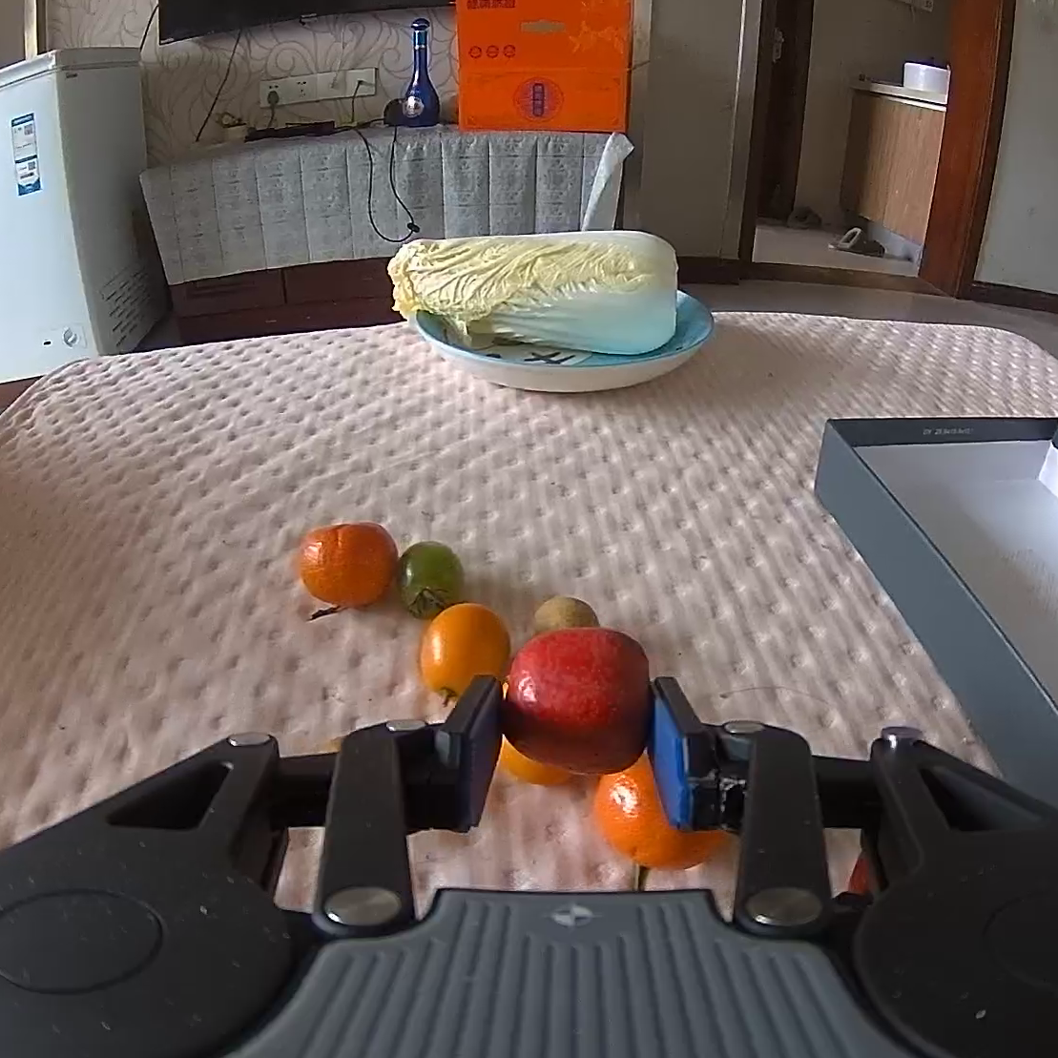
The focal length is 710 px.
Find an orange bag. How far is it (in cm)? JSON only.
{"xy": [543, 58], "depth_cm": 139.0}
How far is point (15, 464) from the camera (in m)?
0.353
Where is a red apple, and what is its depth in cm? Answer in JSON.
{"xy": [578, 711], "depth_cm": 13.3}
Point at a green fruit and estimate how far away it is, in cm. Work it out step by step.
Location: (431, 577)
Edge pixels: (397, 580), (463, 580)
Size in the image = 463 - 397 = 66 px
True size ≈ 2.5 cm
Depth = focal length · true size / size in the image = 710 · 2.5 / 66 = 26.9 cm
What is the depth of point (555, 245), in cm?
43.3
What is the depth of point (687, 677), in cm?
25.3
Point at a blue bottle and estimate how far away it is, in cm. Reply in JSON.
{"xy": [419, 72], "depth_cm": 158.3}
